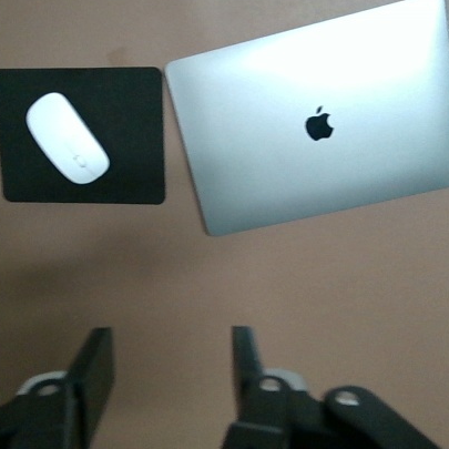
Q: Would the gripper have to move left or right to meet the laptop lid?
A: Right.
Q: How far is it, along the gripper's heading, from the fingertips to the laptop lid?
A: About 32.8 centimetres.
